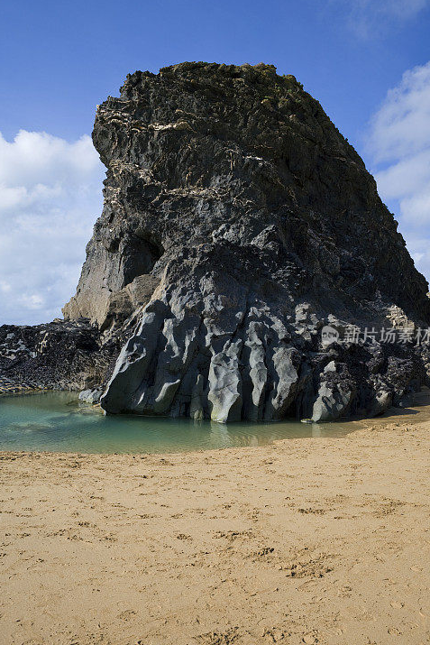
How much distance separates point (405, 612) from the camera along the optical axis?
2961 millimetres

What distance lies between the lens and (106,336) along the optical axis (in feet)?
75.1

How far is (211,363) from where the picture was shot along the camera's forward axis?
1487cm

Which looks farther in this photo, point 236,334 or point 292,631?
point 236,334

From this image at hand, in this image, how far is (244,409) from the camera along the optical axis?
46.4 ft

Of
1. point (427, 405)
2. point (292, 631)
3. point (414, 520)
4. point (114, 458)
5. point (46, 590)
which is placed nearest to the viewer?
point (292, 631)

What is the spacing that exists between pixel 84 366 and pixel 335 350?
555 inches

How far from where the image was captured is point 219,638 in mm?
2727

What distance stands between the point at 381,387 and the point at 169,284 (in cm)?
916

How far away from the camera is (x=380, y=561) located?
12.1 ft

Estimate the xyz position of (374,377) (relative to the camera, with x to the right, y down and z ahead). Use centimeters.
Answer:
(618, 213, 1580)

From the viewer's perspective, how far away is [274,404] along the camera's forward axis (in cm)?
1400

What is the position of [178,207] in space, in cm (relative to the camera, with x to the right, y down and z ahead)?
(-197, -616, 2230)

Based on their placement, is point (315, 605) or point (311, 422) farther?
point (311, 422)

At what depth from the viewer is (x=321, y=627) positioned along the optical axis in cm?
282

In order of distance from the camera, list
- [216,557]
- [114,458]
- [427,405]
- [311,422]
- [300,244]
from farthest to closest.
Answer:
[300,244] → [427,405] → [311,422] → [114,458] → [216,557]

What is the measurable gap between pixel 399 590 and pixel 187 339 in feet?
40.9

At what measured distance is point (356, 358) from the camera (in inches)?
645

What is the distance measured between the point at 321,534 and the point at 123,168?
2311cm

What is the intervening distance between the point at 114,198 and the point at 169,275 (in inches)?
380

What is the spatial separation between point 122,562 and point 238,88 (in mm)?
26088

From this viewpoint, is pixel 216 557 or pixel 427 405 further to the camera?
pixel 427 405

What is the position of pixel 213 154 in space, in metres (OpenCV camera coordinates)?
(-0.09, -9.20, 22.96)
